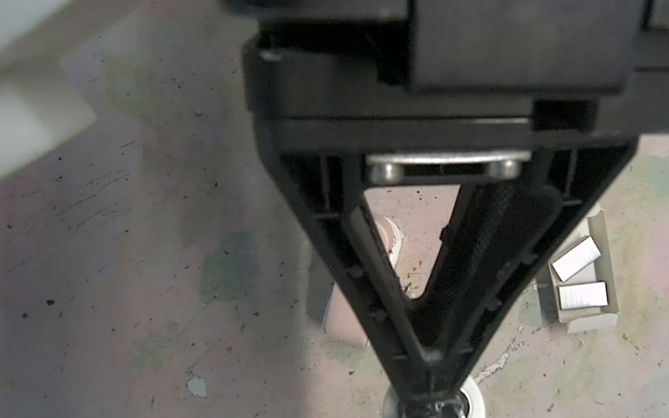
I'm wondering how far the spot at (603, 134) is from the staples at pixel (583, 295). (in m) Approximately 0.211 meters
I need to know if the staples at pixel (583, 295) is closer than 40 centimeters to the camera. Yes
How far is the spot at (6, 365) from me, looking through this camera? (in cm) Approximately 31.5 centimeters
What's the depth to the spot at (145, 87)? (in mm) Approximately 315 millimeters
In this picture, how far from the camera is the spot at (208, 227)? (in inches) Approximately 11.7 inches
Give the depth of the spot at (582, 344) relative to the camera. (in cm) Approximately 24.8 centimeters
